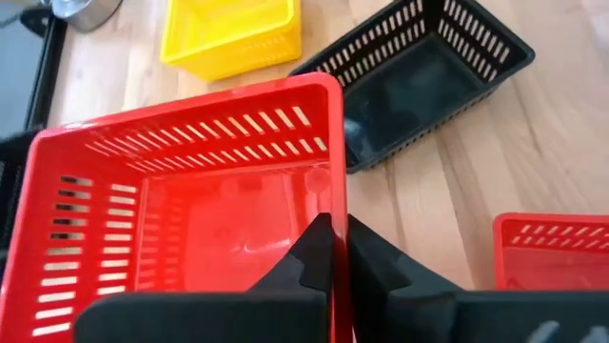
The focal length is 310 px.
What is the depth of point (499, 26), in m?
0.224
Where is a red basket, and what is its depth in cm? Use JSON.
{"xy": [178, 189], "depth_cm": 18.4}
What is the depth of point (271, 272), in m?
0.065
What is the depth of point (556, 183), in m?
0.230
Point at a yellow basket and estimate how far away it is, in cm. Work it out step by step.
Pixel: (225, 48)
Endpoints: (163, 40), (300, 40)
Size in the image = 300 - 163 = 137 px
Actual size ≈ 14.9 cm
Depth = focal length · actual size / size in the image = 310 · 14.9 / 137 = 33.7 cm
